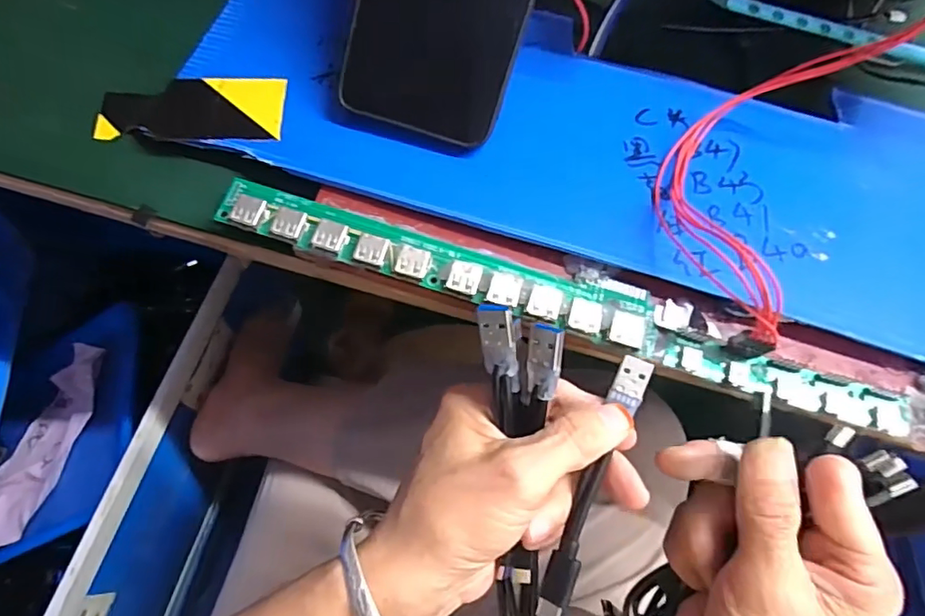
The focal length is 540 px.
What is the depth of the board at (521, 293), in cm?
23.6
